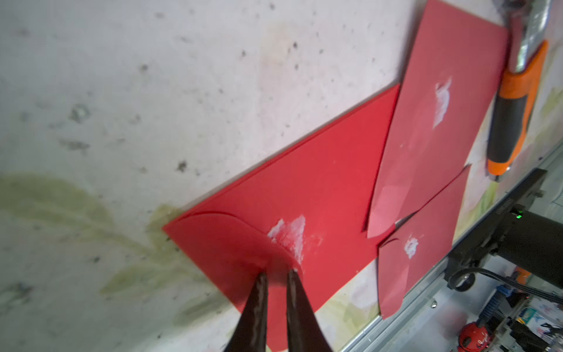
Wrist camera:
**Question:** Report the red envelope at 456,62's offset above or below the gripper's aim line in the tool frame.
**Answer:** Shift 89 millimetres up.

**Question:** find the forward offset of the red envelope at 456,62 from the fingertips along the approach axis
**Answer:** Still 54 millimetres.

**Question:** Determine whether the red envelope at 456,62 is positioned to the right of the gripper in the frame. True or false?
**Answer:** true

